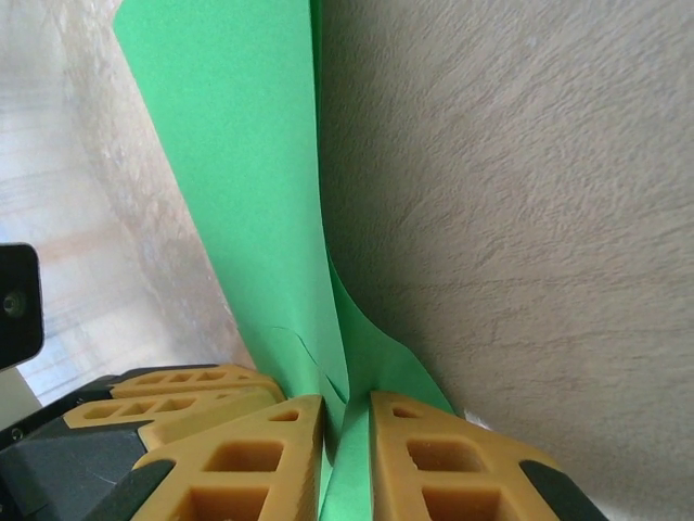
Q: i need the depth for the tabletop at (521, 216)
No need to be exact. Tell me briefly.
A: Looks like 7cm.
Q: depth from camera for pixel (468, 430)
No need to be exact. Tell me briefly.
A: Pixel (468, 430) sits about 7cm away.
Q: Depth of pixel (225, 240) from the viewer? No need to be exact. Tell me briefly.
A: About 13cm from the camera.
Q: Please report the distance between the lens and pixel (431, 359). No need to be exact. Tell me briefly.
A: Close to 9cm.
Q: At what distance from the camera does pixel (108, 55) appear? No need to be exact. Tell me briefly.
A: Maybe 15cm.
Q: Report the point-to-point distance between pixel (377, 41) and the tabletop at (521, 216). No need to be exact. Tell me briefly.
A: Approximately 4cm.
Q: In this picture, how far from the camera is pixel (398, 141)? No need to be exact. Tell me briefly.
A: Around 8cm.
